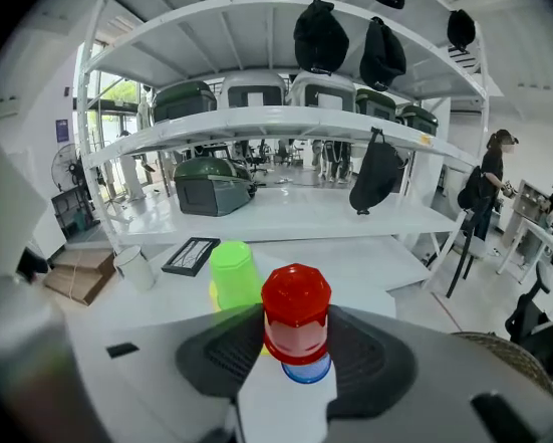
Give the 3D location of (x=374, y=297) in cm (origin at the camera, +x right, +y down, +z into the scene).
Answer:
(19.2, 15.1, 23.9)

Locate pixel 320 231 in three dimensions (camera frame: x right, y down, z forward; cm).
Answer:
(16.8, 3.8, 55.8)

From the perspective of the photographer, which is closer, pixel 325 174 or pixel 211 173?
pixel 211 173

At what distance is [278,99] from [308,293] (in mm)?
782

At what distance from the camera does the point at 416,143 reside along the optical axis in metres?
0.40

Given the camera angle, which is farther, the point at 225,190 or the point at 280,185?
the point at 280,185

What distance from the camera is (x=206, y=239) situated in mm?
471

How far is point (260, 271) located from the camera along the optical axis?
1.129 feet

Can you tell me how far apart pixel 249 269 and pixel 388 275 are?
105.4 centimetres

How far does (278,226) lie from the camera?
0.56m

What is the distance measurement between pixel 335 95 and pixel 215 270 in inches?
30.31

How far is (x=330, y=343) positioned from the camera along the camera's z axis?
88 mm

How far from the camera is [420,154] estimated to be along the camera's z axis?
87.7cm

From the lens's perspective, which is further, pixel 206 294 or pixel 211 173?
pixel 211 173

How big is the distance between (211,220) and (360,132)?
0.66 m

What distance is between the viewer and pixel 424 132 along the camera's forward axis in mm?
603

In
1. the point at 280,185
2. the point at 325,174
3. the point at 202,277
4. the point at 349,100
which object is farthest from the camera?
the point at 325,174

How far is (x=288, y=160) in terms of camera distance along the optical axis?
477.2cm

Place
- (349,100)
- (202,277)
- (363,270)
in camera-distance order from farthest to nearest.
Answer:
(363,270)
(349,100)
(202,277)

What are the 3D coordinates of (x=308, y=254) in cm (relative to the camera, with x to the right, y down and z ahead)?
(23.1, 24.1, 106.3)

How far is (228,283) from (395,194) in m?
1.42

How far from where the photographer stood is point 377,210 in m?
0.71

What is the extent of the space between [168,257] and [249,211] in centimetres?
38.9
